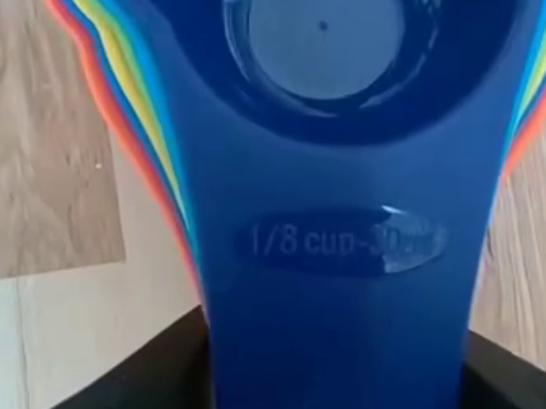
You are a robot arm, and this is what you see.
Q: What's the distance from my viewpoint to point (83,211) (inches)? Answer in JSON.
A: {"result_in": 5.5}
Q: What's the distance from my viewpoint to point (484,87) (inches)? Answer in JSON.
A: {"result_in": 2.8}
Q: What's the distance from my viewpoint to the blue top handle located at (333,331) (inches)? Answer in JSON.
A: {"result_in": 2.8}
